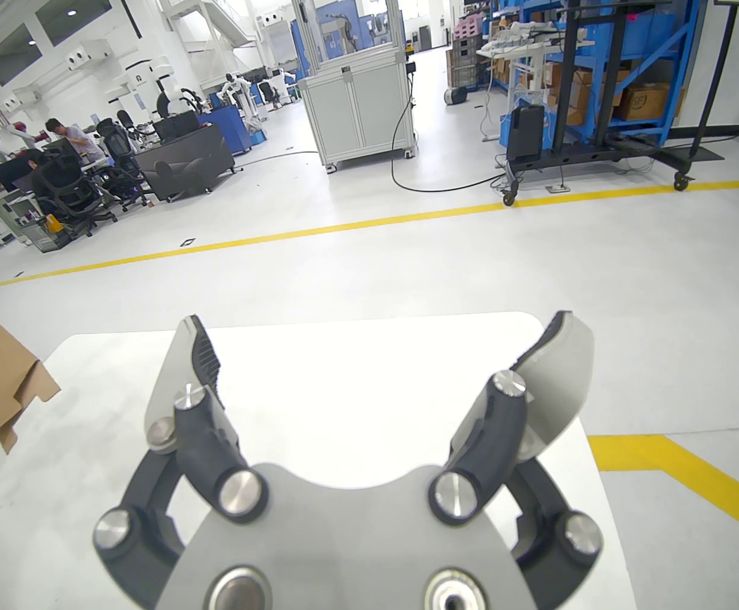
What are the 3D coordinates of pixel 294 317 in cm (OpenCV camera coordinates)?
(-38.8, 6.1, 144.4)

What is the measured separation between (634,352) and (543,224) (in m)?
0.86

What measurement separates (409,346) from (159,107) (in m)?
2.79

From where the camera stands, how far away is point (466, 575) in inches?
1.89

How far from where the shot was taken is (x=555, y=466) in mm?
290

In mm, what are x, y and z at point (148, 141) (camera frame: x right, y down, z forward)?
(-2075, -1526, 2460)

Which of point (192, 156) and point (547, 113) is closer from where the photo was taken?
point (547, 113)

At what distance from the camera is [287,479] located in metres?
0.06

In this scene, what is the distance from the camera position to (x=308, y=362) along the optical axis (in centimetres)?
44.8

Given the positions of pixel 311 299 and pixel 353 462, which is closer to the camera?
pixel 353 462

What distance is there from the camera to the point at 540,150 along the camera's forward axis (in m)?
1.80

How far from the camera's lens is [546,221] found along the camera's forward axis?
1.58 meters

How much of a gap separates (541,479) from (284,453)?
34.8 centimetres

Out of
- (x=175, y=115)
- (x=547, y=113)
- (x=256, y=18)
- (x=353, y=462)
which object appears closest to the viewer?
(x=353, y=462)

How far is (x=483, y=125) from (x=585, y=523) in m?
3.80

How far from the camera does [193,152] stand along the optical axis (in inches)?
89.75

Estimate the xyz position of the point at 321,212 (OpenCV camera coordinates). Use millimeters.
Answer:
(-400, -739, 2248)

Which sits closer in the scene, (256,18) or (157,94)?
(157,94)

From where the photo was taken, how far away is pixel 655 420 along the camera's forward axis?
0.80 m

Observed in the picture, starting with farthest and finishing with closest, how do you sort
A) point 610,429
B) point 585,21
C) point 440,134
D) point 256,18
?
1. point 256,18
2. point 440,134
3. point 585,21
4. point 610,429

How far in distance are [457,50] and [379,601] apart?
5657mm

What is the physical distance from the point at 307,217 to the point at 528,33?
6.240 ft

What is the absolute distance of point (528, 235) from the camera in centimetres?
152.9
